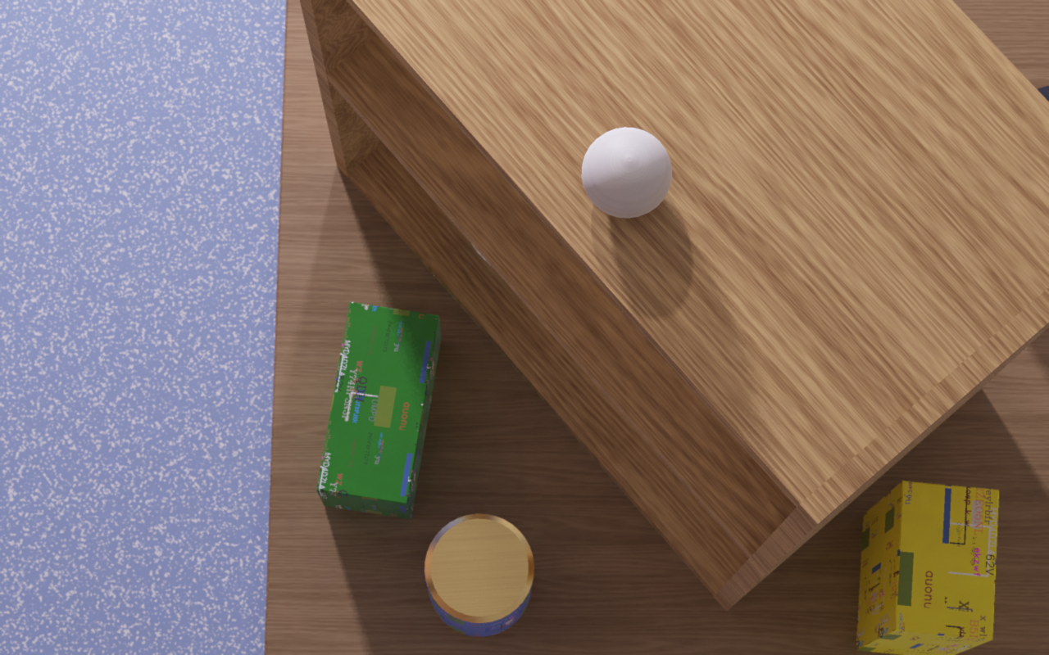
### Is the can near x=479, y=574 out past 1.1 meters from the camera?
yes

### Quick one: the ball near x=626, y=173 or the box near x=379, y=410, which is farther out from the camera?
the box

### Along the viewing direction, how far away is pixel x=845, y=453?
1.17 meters

